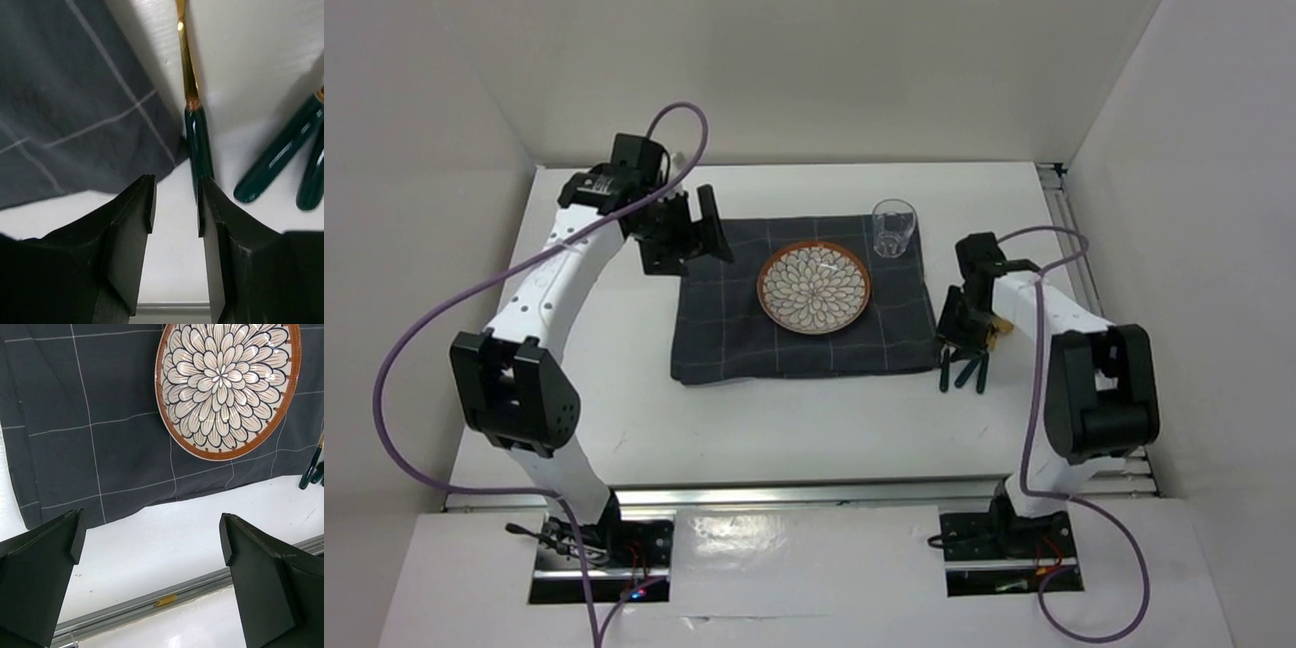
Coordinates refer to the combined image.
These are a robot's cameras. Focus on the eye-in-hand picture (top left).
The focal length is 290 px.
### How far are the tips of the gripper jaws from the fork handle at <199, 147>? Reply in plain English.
0.024m away.

